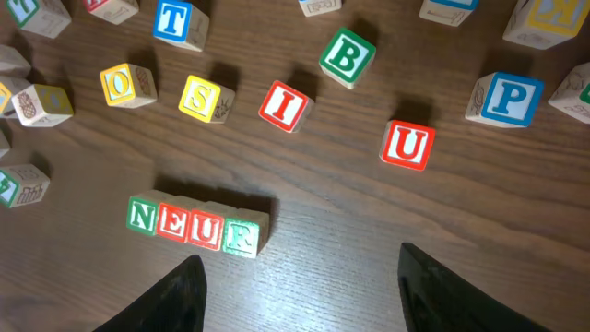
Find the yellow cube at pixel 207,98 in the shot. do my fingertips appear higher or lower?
The fingertips are lower in the shot.
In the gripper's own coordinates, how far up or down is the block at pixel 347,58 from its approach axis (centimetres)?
Move 5.2 centimetres up.
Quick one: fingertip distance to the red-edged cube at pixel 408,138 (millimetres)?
148 millimetres in a straight line.
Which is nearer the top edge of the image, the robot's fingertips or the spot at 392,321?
The robot's fingertips are closer to the top edge than the spot at 392,321.
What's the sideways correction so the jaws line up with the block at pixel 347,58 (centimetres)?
3.8 centimetres right or so.
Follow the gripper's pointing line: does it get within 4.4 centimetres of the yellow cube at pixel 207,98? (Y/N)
N
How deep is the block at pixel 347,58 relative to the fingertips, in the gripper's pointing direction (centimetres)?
Estimated 15.0 centimetres.
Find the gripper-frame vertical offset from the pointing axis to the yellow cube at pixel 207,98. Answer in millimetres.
It's 21 millimetres up in the gripper's frame.
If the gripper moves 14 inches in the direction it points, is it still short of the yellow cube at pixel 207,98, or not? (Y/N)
N
